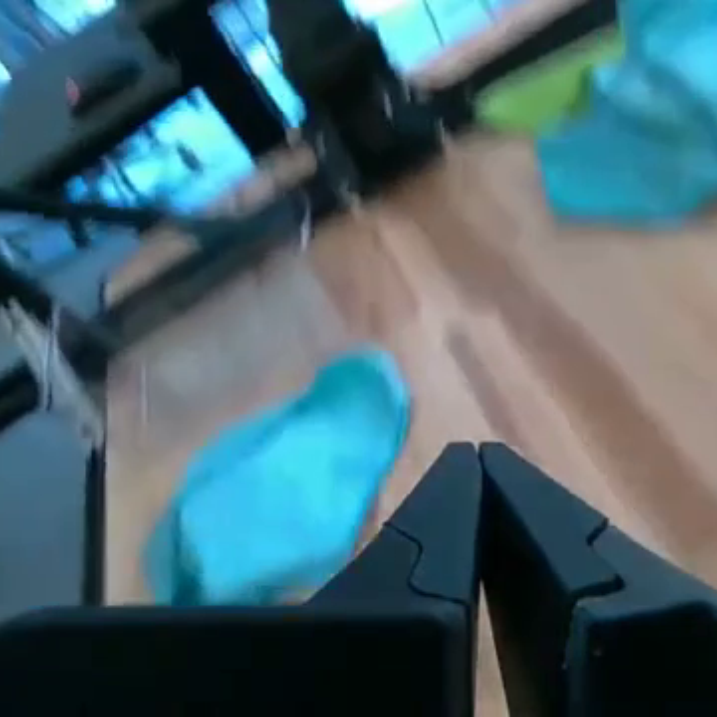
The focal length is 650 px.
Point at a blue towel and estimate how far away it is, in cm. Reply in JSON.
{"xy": [253, 540], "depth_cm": 41.7}
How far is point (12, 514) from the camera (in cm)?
204.0
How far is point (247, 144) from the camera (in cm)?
102.1
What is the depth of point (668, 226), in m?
0.46
